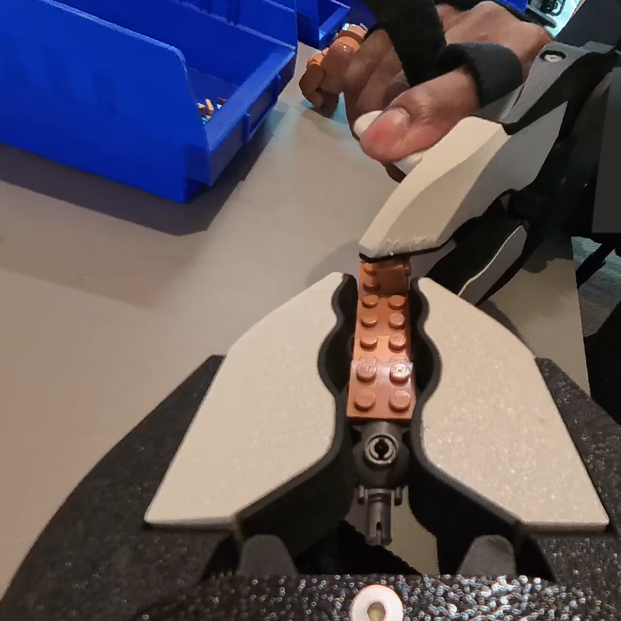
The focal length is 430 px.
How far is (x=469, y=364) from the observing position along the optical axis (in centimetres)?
8.6

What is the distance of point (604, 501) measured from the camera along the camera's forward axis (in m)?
0.058

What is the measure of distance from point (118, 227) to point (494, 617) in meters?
0.287

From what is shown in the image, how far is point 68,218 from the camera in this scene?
0.282 metres

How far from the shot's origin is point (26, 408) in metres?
0.206

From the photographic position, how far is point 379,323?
0.411 feet

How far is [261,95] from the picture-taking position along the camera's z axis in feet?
1.080

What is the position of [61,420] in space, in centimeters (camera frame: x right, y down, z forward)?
(-10.2, 4.8, 20.5)

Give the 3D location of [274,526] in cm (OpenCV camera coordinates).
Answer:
(-0.4, 3.3, 6.6)

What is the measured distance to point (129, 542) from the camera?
0.209 feet

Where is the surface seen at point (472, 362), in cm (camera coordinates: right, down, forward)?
(3.5, 1.1, 8.7)

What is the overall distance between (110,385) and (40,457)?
0.038 m

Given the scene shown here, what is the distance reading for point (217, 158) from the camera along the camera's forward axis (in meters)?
0.284

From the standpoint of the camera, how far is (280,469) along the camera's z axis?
7.0 cm

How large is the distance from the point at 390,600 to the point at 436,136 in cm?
12.9
